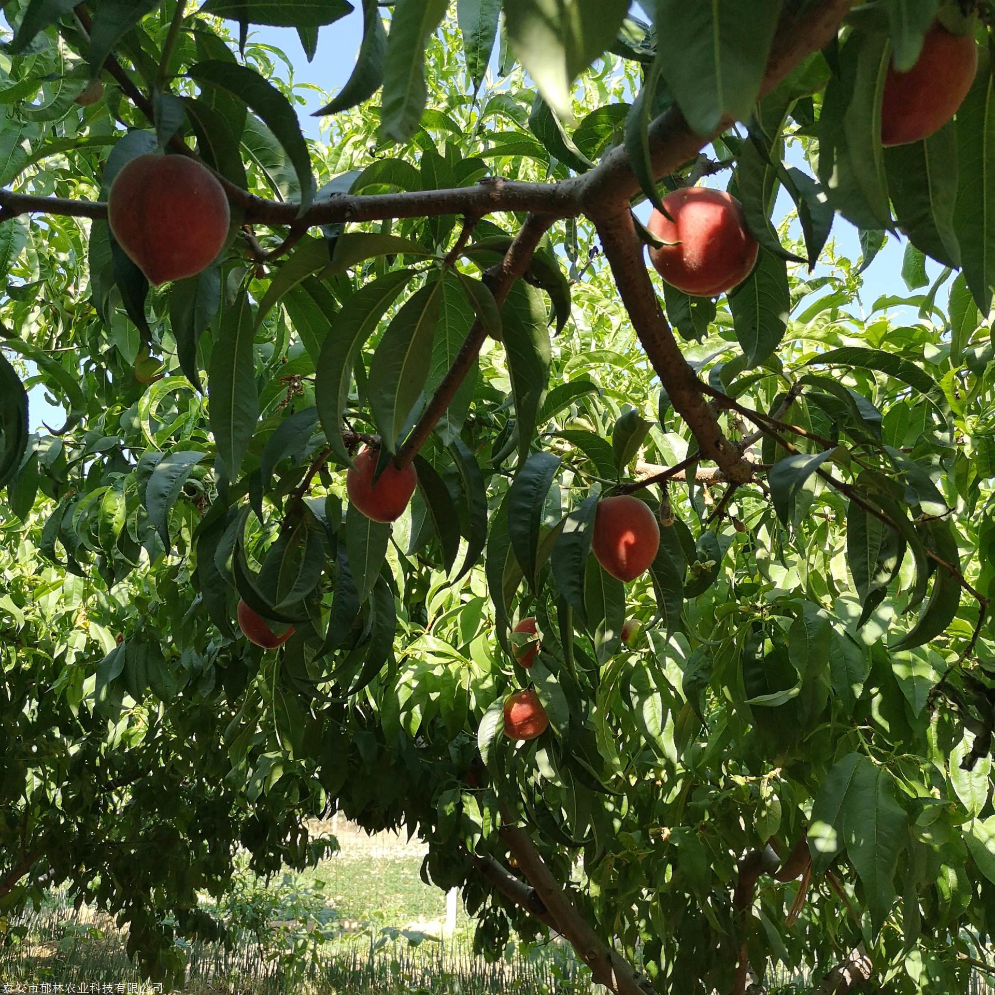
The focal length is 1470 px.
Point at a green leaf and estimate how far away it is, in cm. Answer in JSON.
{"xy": [857, 132], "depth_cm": 74.9}
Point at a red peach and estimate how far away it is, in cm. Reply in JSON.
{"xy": [168, 216], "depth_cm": 87.1}
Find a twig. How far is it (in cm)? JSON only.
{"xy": [665, 343], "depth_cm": 100.5}
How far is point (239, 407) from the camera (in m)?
1.054
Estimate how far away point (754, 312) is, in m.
1.050
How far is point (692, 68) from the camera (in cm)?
62.4
